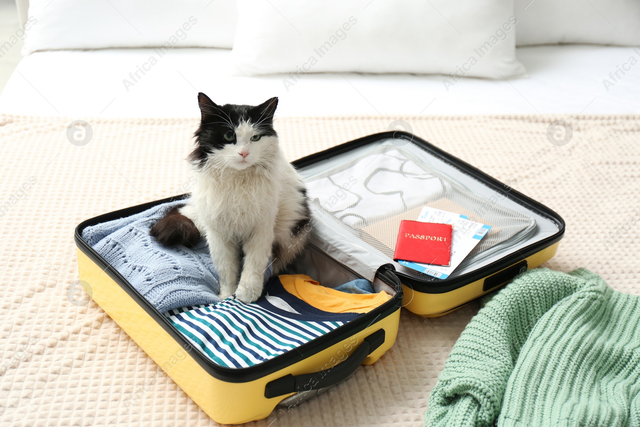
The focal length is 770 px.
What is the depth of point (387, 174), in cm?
147.3
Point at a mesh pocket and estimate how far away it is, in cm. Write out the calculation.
Position in the image: (404, 197)
Endpoints: (306, 180), (534, 222)
Size in the image = √((534 − 306)² + (222 − 180)²) = 232 px
Physical size ≈ 42.3 cm
Distance from the camera = focal length × physical size / size in the image = 770 × 42.3 / 232 = 140.4 cm
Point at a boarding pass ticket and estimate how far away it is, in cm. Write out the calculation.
Position in the image: (458, 240)
Endpoints: (423, 272), (469, 219)
Size in the image = √((469 − 423)² + (272 − 219)²) = 70 px
Physical size ≈ 11.7 cm
Distance from the camera = focal length × physical size / size in the image = 770 × 11.7 / 70 = 128.7 cm
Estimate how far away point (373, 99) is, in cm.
178.2
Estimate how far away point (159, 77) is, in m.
1.802
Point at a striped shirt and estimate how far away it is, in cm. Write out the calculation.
Position in the image: (254, 326)
Endpoints: (179, 330), (360, 315)
Size in the image = √((360 − 179)² + (330 − 315)²) = 182 px
Physical size ≈ 26.2 cm
Distance from the camera = focal length × physical size / size in the image = 770 × 26.2 / 182 = 110.8 cm
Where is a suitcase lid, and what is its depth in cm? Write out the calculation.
Position in the image: (401, 193)
Endpoints: (293, 164), (562, 235)
Size in the image = √((562 − 293)² + (235 − 164)²) = 278 px
Physical size ≈ 50.2 cm
Distance from the camera = focal length × physical size / size in the image = 770 × 50.2 / 278 = 139.0 cm
